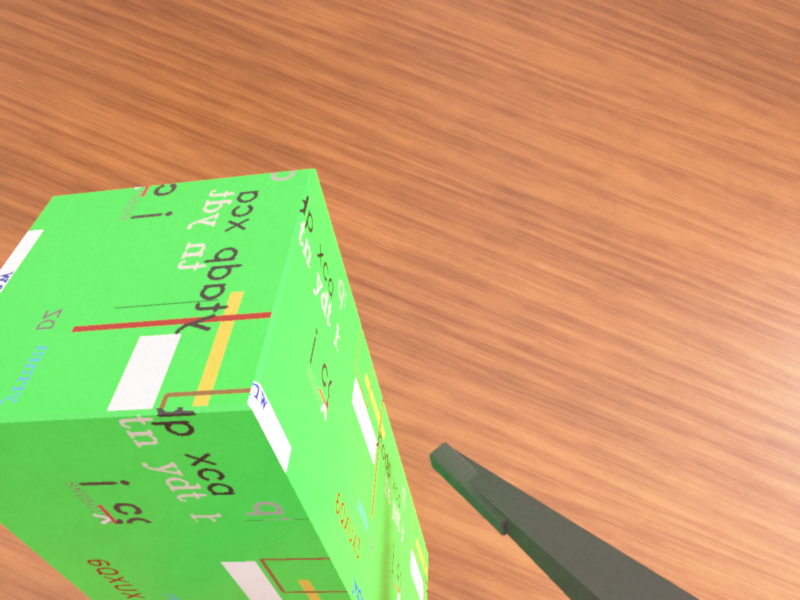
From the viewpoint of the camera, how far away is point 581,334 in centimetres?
41.5

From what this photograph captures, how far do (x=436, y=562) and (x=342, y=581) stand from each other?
0.236 metres

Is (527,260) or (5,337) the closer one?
(5,337)

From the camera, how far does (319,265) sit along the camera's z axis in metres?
0.154

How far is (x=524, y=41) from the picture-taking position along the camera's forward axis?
0.471 meters

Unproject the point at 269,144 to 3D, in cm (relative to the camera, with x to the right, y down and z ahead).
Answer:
(-8.5, -10.1, 43.6)

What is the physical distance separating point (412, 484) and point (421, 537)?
4.06 inches

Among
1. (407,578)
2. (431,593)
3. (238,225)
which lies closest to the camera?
(238,225)

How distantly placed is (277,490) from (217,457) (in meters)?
0.014

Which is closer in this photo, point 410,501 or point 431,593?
point 410,501

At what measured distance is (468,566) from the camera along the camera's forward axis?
37.4 centimetres

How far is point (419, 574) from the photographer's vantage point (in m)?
0.268

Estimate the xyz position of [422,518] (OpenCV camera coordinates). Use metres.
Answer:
(0.013, 0.124, 0.379)

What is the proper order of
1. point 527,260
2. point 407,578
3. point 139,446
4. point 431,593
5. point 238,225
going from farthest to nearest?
1. point 527,260
2. point 431,593
3. point 407,578
4. point 238,225
5. point 139,446

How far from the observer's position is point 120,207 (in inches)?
6.20

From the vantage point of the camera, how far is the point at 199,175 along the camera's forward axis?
42.7 centimetres

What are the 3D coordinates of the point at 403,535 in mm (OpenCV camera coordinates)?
(1, 84, 238)

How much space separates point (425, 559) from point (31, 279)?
206mm

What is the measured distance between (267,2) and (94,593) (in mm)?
410

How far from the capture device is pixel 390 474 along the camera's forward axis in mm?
222

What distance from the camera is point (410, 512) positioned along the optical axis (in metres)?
0.257

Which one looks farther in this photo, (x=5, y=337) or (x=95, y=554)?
(x=95, y=554)

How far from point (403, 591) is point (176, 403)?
0.150 meters
